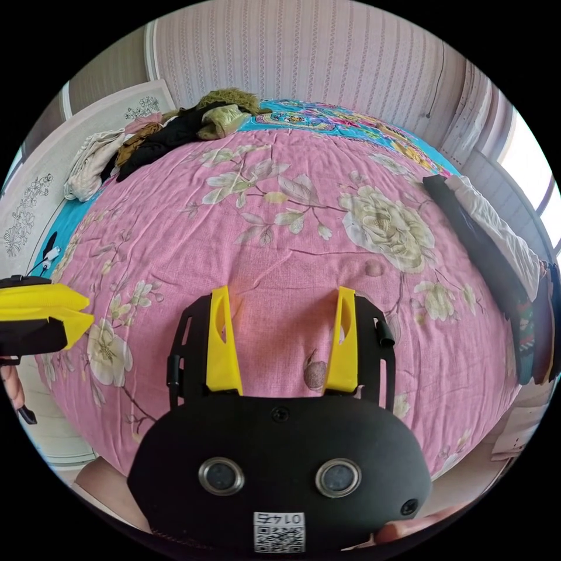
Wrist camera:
Operator: Please estimate how far the spot at 407,338 lies from the spot at 234,269.
a. 1.6 inches
b. 7.2 inches
c. 3.4 inches
d. 15.2 inches
Robot: b
Operator: Please estimate how far the spot at 402,308 lies from the spot at 321,173.
a. 5.4 inches
b. 9.4 inches
Robot: b
Operator: Please estimate how far the spot at 257,382 lies from the spot at 245,243.
a. 5.3 inches
b. 8.8 inches
Robot: a
Operator: The spot at 245,243 is how far from the camera?
a. 6.7 inches
b. 4.6 inches
Robot: a
Operator: Does the spot at 407,291 appear deeper in the image than the spot at 321,173?
a. Yes
b. No
Robot: b
Operator: Tell me how far into the scene the spot at 234,269 sits, measured from the camera.
a. 8.9 inches
b. 12.8 inches
c. 4.3 inches
d. 6.2 inches
Robot: d
